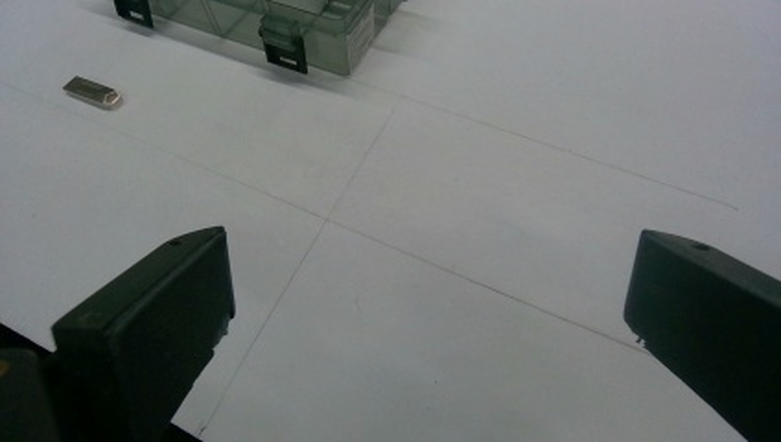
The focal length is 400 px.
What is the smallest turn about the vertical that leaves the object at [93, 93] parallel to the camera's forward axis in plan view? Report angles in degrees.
66°.

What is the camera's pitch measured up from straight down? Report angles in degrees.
27°.

